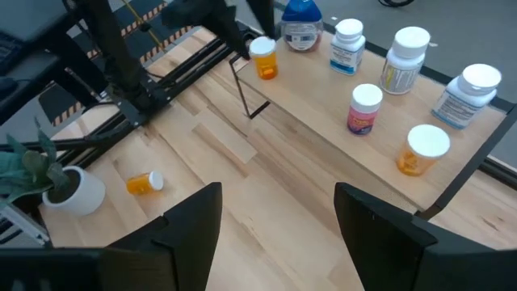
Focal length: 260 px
vertical offset, wrist-cam image, gripper line to the blue-lidded bottle at x=302, y=23
[inches] A rough figure will do. Answer: 4 inches up
Would you say the white cap at x=412, y=40 is less than 20 inches from the gripper's fingertips? Write 1 for yes and 0 for no. Answer: 1
Is the blue-lidded bottle at x=302, y=23 left or right of the robot hand? Answer: right
Along the gripper's axis, how far is the blue-lidded bottle at x=302, y=23 ahead of the jaws? [inches] A rough figure will do. Answer: 16 inches
